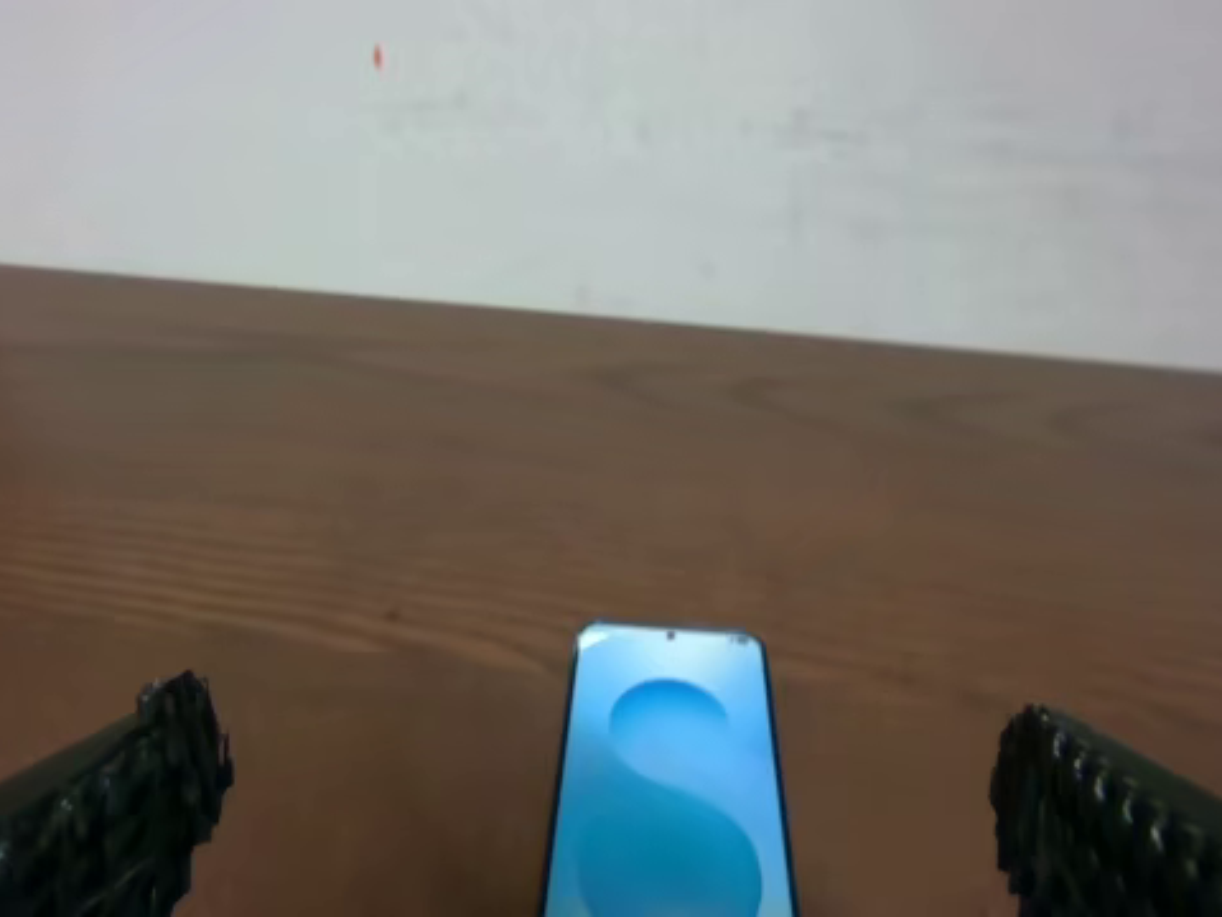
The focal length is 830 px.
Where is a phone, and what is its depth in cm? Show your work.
Pixel: (668, 836)
Edges: (561, 770), (780, 770)
Size in the image = 780 − 561 = 219 px
True size ≈ 7.4 cm
Distance from the camera = focal length × true size / size in the image = 830 × 7.4 / 219 = 28.0 cm
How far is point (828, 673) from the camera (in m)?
0.330
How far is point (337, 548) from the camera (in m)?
0.374
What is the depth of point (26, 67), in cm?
55.3
